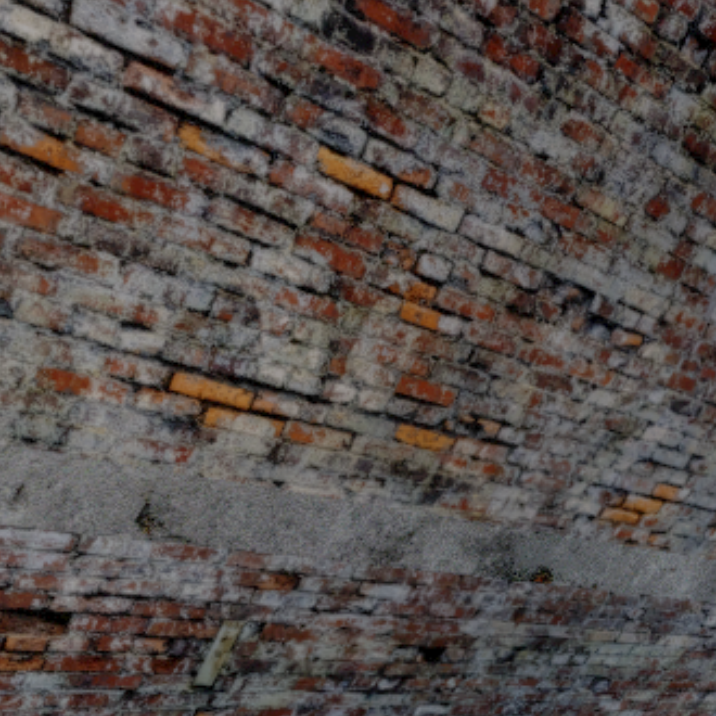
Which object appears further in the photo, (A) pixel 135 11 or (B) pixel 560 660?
(B) pixel 560 660

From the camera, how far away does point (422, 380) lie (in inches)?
110

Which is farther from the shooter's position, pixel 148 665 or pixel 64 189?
pixel 148 665

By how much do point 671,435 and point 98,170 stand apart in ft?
9.89

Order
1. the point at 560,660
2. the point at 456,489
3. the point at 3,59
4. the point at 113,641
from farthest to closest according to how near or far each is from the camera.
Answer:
the point at 560,660, the point at 456,489, the point at 113,641, the point at 3,59

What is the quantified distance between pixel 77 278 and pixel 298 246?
2.35ft

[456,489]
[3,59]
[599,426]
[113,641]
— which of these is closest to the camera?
[3,59]

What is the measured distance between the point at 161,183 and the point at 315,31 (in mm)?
650

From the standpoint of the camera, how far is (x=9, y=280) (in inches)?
79.1

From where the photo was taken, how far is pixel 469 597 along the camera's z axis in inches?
136

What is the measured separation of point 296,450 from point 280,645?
1004mm

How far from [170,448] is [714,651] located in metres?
4.24

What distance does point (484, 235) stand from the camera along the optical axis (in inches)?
105

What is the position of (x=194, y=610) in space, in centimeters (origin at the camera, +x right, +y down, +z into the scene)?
(-67, 103, 277)

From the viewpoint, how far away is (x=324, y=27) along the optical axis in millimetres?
2118

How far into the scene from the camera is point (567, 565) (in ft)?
12.1

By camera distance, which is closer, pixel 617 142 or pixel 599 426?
pixel 617 142

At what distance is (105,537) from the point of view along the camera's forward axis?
2.47 metres

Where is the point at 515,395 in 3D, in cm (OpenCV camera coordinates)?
(68, 17, 305)

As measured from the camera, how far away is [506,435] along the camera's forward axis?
3.12 meters

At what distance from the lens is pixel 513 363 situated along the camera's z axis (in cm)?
297

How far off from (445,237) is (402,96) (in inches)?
20.8

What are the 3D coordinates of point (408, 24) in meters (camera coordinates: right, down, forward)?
(0.16, -1.04, 2.23)
